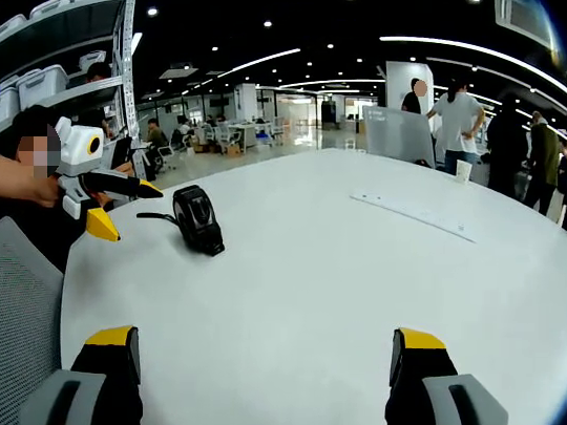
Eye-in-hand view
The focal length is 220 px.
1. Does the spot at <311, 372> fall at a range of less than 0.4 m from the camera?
yep
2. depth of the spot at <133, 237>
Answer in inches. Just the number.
14
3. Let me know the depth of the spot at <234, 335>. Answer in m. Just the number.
0.18
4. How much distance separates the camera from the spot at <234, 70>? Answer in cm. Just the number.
498
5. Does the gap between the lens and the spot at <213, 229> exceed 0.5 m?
nope
